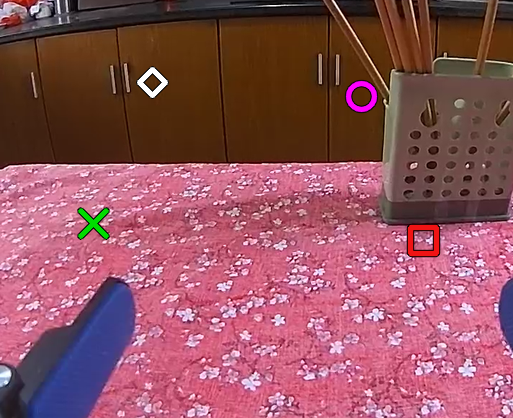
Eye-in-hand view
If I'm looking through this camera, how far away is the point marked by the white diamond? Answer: 1564 mm
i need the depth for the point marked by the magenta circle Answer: 1513 mm
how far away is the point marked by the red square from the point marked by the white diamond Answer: 1396 mm
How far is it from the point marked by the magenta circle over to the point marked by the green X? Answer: 1284 mm
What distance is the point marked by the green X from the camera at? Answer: 425 mm
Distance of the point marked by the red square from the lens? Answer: 372 mm
